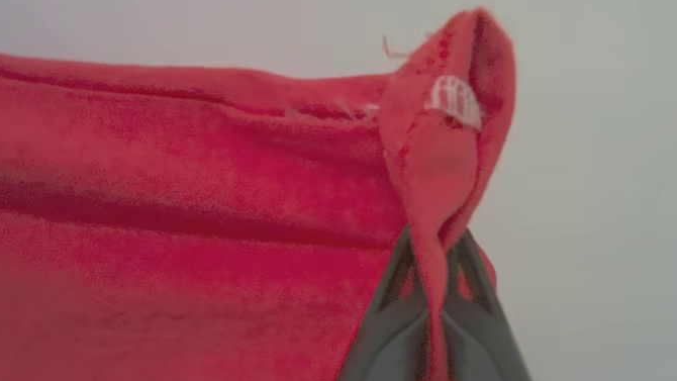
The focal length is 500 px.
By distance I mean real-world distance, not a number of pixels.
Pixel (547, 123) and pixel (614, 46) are forty-nine millimetres apart.
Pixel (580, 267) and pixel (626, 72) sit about one hundred twelve millimetres from each other.
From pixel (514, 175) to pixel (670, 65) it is ninety-five millimetres.
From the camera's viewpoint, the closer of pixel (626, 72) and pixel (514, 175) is pixel (626, 72).
